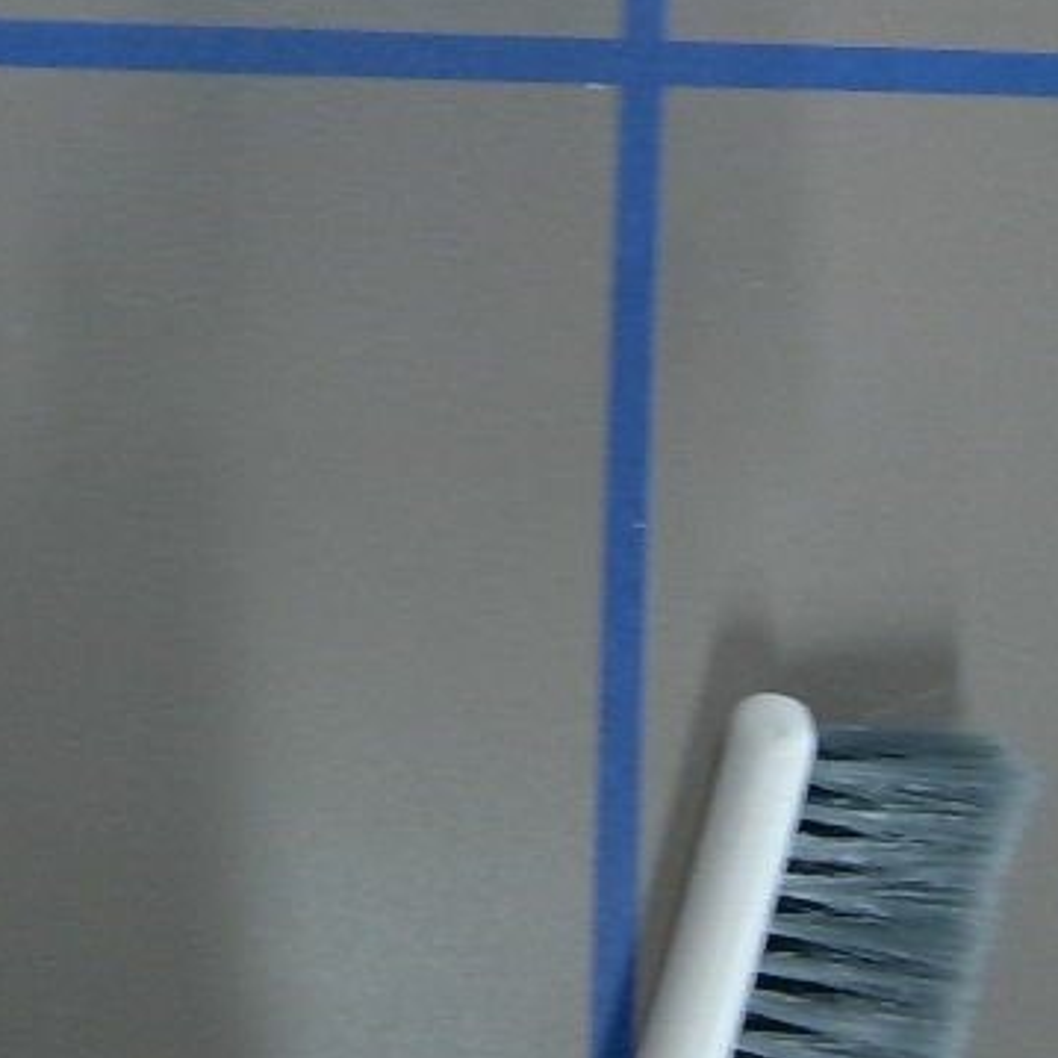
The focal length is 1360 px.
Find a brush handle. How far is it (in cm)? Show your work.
Location: (696, 1015)
Edge pixels: (675, 923), (760, 947)
Size in the image = √((760 - 675)² + (947 - 923)²) = 88 px
True size ≈ 1.8 cm
Distance = focal length × true size / size in the image = 1360 × 1.8 / 88 = 27.8 cm
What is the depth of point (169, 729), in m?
0.296
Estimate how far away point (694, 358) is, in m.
0.303
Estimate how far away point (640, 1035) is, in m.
0.304
